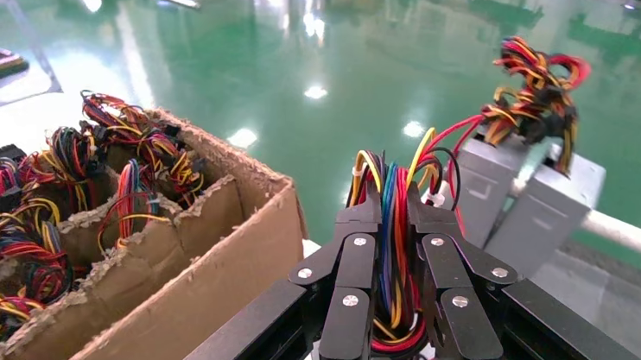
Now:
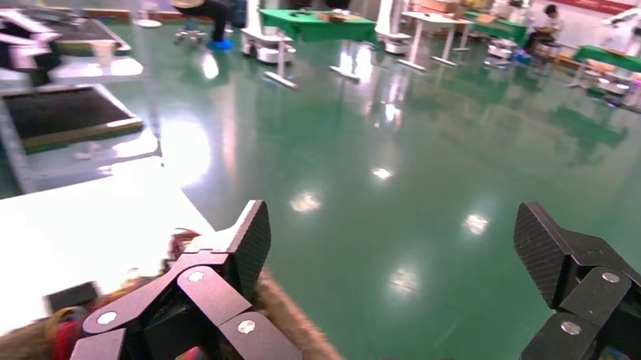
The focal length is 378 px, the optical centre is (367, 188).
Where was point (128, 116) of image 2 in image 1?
[4, 55]
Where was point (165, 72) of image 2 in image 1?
[35, 8]
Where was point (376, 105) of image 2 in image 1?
[293, 18]
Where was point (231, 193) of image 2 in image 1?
hidden
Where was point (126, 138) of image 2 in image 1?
[10, 78]
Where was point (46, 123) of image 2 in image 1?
out of view
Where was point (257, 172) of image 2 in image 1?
[179, 102]
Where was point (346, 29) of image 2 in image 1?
out of view
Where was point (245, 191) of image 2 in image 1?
hidden
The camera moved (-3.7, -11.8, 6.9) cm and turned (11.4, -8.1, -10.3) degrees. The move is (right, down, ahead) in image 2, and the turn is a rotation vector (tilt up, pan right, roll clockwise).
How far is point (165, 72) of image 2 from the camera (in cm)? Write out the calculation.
Same point in image 1: (35, 8)
Lens distortion: small
Corrected for the turn = (35, 8) rotated by (-11.4, 8.1, 10.3) degrees = (164, 63)
Shift in y = 63 - 72 = -9 px, too small to triangulate
Depth by eye ~ 381.9 cm
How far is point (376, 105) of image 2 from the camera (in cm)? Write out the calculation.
Same point in image 1: (293, 18)
Lens distortion: small
Corrected for the turn = (293, 18) rotated by (-11.4, 8.1, 10.3) degrees = (373, 98)
Shift in y = 98 - 105 = -7 px, too small to triangulate
Depth by eye ~ 370.8 cm
